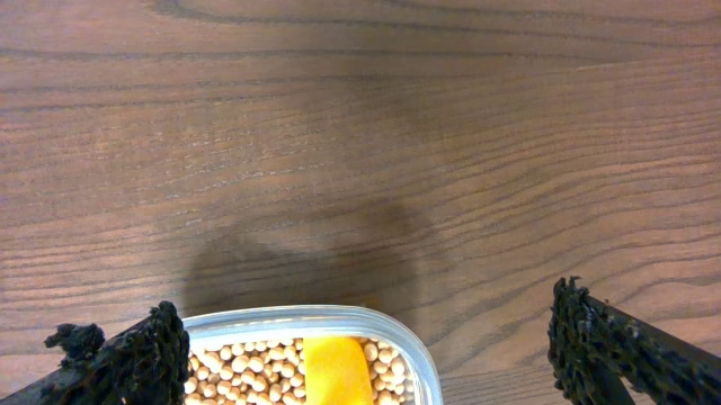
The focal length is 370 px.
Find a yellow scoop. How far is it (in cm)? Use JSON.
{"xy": [336, 366], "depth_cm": 17.0}
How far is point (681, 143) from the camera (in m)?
0.25
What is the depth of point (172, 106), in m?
0.23
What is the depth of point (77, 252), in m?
0.23
